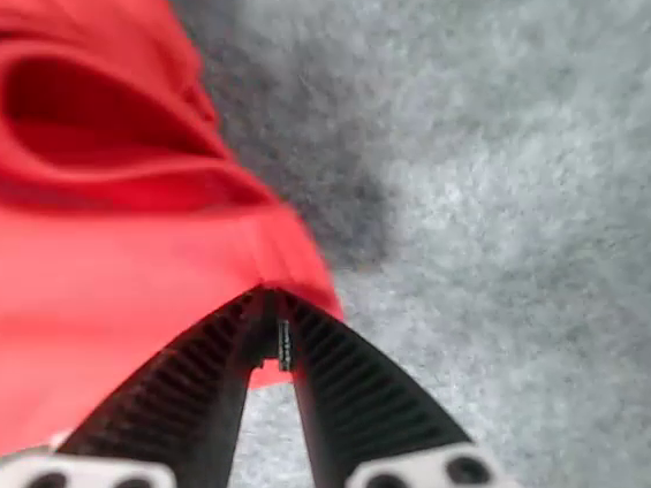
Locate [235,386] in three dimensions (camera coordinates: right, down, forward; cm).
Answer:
(-1.8, 2.9, 10.6)

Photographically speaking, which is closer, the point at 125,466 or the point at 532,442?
the point at 125,466

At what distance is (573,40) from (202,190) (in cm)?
9.5

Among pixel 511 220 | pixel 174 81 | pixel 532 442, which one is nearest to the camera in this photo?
pixel 174 81

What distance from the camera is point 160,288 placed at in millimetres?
153

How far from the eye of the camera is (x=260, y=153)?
139 millimetres

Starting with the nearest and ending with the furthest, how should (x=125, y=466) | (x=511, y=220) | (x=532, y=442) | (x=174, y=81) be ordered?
1. (x=125, y=466)
2. (x=174, y=81)
3. (x=511, y=220)
4. (x=532, y=442)

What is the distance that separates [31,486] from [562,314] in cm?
14.4

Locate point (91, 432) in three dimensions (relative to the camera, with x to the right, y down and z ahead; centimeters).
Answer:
(-3.8, 3.0, 8.4)

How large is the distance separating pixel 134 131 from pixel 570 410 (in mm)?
164

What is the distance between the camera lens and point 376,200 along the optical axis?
0.145 m

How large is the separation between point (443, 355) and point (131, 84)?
123 mm

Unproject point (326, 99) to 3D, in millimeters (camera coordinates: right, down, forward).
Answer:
(0, -36, 131)

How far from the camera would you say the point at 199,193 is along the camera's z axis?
13.5 centimetres

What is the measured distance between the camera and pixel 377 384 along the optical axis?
0.101 meters

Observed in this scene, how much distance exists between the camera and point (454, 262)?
0.507 ft

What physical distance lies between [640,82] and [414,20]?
0.056 m

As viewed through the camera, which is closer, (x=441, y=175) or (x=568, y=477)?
(x=441, y=175)

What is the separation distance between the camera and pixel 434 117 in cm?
13.2

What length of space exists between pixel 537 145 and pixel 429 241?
0.124ft

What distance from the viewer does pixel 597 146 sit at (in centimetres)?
13.4

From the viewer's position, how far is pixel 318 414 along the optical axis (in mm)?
96

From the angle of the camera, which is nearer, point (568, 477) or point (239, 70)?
point (239, 70)
